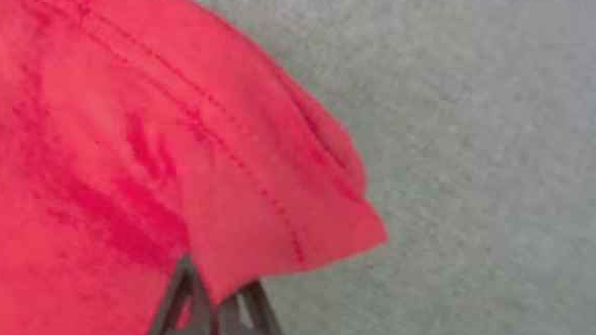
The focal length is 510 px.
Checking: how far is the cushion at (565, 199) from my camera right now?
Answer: That's 6.6 inches.
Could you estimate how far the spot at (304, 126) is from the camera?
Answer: Close to 5.4 inches.
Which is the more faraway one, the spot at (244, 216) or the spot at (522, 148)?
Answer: The spot at (522, 148), I'd say.
